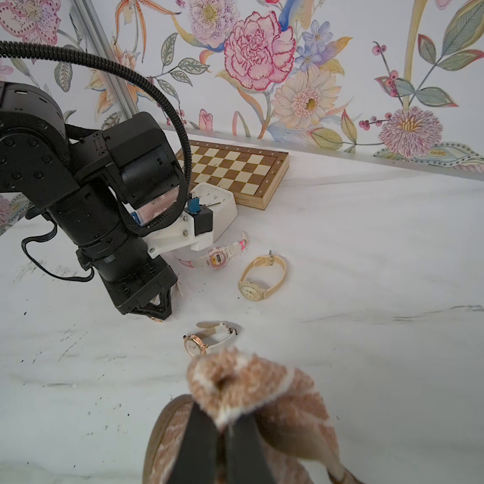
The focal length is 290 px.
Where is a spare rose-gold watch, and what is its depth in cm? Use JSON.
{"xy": [207, 340], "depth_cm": 37.2}
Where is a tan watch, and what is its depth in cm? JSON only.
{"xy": [260, 273], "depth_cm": 41.9}
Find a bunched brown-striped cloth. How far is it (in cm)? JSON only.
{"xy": [260, 380], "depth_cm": 7.5}
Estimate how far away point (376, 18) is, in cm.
42.5
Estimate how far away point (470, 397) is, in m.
0.276
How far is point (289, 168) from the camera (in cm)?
55.8
